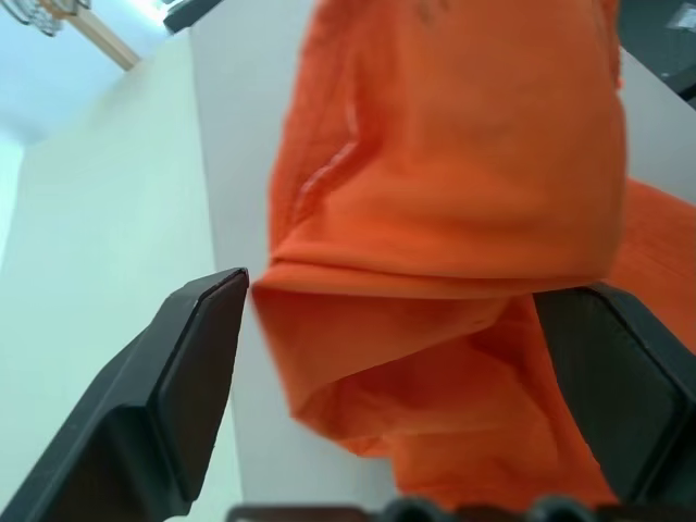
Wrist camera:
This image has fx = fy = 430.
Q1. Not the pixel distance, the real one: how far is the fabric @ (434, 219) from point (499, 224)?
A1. 1.2 centimeters.

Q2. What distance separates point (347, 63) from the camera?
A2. 10.8 centimeters.

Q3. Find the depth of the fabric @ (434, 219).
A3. 8.4 centimeters.

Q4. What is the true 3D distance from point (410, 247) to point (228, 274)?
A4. 4.1 centimeters.

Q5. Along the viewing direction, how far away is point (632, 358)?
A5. 7.0 centimeters.

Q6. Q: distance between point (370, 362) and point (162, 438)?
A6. 5.1 centimeters.

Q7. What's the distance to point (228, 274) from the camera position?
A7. 9.6 centimeters.

